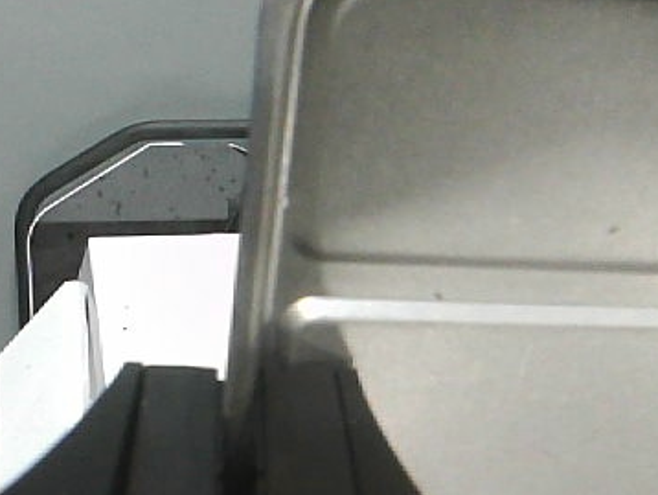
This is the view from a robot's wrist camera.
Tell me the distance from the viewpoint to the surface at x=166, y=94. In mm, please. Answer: Approximately 1059 mm.
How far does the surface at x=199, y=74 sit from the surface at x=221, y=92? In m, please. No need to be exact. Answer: ~0.03 m
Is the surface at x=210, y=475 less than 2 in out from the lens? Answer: No.
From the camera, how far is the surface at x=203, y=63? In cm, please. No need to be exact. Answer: 106 cm from the camera.
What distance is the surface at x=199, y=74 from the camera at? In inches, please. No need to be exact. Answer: Around 42 in.
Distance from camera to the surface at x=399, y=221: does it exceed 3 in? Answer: Yes.
